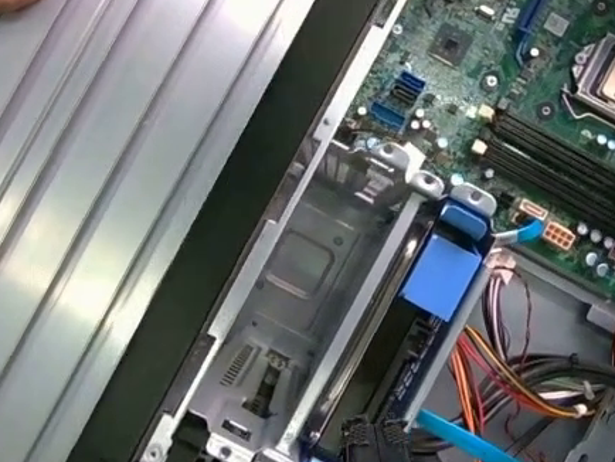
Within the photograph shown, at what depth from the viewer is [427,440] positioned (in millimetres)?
289

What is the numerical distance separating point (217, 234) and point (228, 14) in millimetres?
227

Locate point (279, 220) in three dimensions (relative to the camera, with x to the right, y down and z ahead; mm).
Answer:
(-9, -4, 197)

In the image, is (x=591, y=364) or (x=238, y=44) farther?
(x=238, y=44)

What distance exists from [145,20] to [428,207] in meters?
0.252

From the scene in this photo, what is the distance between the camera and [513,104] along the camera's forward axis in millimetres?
343

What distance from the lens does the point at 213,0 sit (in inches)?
14.44

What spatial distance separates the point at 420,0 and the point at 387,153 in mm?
184

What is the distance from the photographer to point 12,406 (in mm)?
376

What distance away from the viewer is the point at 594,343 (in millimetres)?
352

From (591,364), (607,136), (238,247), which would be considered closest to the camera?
(238,247)

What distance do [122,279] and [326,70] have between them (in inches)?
9.31

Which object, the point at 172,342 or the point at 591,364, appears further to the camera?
the point at 591,364

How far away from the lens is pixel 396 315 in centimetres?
21.0

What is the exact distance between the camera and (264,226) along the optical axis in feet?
0.646

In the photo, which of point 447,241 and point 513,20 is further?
point 513,20

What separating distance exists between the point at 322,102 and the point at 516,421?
0.269m

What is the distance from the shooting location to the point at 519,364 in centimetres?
30.9

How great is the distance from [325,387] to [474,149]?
0.180 m

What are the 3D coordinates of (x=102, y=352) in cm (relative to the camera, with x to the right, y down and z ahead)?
(-13.3, 7.9, 37.3)

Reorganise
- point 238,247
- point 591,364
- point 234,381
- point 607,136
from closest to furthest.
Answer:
point 238,247, point 234,381, point 591,364, point 607,136

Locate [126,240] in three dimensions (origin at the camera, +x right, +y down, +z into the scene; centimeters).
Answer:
(-11.7, 0.6, 37.0)

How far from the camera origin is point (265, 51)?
366 mm
